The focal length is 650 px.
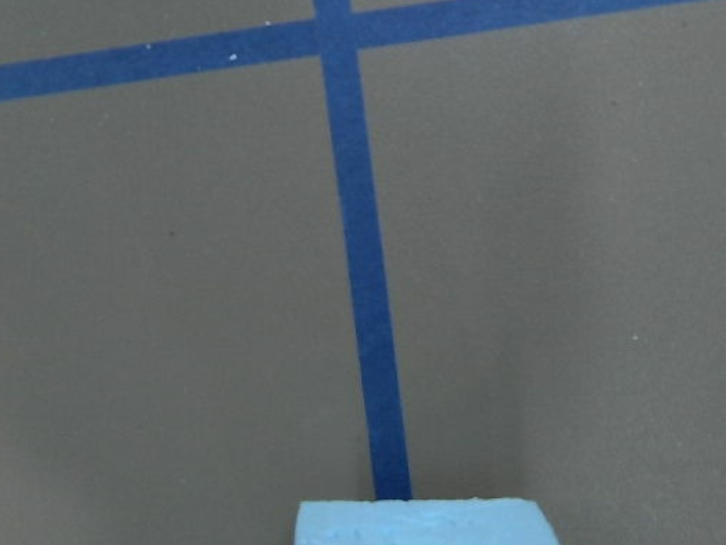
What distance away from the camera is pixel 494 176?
0.176 meters

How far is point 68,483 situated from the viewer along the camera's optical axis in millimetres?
186

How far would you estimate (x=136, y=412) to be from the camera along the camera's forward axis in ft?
0.603

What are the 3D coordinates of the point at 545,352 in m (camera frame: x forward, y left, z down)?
(0.177, -0.049, 0.022)

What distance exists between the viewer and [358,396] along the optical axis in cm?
18.0

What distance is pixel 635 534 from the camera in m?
0.178

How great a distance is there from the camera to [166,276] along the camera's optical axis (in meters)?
0.182

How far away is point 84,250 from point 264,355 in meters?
0.058

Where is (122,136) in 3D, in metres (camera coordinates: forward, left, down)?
(0.181, 0.067, -0.038)

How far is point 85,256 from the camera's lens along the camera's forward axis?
18.3cm

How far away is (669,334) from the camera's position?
0.175 metres

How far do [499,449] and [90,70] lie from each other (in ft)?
0.504

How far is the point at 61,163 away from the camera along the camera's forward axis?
182 mm

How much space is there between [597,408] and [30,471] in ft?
0.517

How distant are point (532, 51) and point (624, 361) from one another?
0.087 metres

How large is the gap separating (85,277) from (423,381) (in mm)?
98

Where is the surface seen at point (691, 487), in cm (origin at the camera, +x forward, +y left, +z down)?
(17.7, -8.8, 5.7)

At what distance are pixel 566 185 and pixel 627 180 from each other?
16 millimetres
